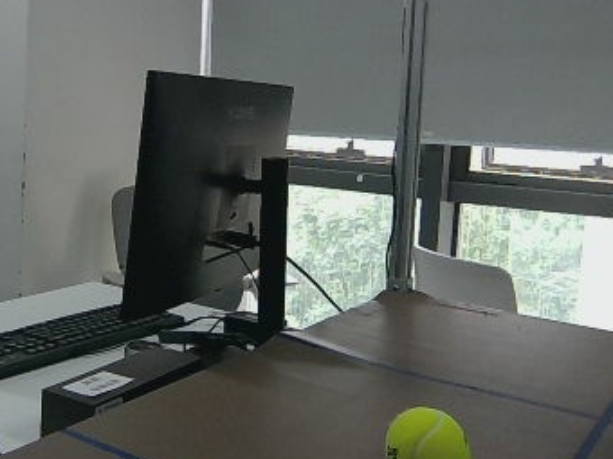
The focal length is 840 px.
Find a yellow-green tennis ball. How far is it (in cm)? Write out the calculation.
Position in the image: (430, 454)
Opposite edges: (386, 450), (469, 450)
Span in pixels = 469 − 386 = 83 px
Real span ≈ 6.6 cm
Distance = focal length × real span / span in pixels = 840 × 6.6 / 83 = 66.8 cm
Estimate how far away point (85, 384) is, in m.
1.02
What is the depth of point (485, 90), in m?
2.68
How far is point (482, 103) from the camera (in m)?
2.69
